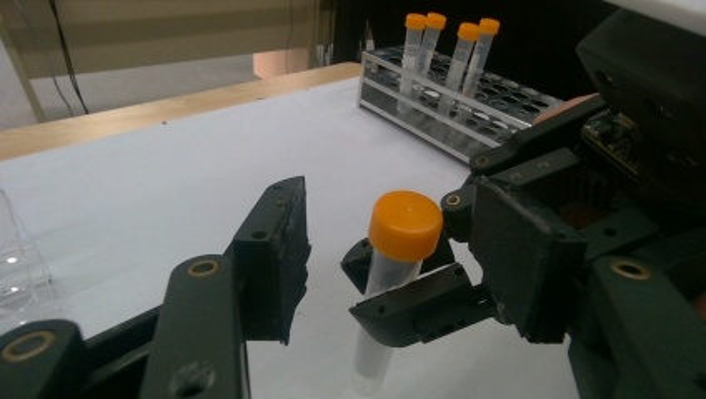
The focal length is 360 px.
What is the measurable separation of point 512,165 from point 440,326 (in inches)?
2.82

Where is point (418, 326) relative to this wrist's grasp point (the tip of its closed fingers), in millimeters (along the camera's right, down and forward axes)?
(12, 39, 5)

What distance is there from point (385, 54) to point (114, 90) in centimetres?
198.7

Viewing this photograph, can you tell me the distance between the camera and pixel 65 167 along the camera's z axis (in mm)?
317

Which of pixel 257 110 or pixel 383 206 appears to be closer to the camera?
pixel 383 206

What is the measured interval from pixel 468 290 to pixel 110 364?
91mm

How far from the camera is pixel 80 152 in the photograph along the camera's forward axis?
33.7 cm

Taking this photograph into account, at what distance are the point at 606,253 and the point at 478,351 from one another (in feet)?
0.48

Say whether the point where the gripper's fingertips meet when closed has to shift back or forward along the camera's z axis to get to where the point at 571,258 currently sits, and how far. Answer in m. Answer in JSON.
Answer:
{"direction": "back", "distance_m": 0.042}

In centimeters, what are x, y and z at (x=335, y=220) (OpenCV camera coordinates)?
(-1.4, 1.7, 30.6)

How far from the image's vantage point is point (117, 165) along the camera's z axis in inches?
12.95

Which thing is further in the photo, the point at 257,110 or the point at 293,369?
the point at 257,110

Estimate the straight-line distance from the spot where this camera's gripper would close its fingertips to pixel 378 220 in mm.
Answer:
7

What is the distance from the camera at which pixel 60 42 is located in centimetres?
115.8

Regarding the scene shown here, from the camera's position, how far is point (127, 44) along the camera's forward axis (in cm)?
128.9

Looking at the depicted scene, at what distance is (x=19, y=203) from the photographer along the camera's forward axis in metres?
0.28

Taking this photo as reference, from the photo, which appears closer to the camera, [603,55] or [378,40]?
[603,55]

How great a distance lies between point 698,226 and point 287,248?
11.1 cm

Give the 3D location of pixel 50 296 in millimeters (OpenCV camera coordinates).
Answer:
(-184, 59, 219)

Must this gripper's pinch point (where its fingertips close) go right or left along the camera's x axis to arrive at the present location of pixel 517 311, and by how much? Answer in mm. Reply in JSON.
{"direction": "right", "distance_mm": 27}

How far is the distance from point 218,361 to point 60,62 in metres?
1.57

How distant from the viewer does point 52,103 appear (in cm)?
126.5

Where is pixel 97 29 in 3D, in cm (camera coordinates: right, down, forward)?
(-86.0, -57.6, 120.8)

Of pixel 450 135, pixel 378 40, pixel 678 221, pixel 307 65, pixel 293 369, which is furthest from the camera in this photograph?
pixel 307 65

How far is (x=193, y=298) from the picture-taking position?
6.3 cm

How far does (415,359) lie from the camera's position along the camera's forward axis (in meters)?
0.22

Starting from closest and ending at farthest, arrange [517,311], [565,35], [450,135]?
[517,311] < [450,135] < [565,35]
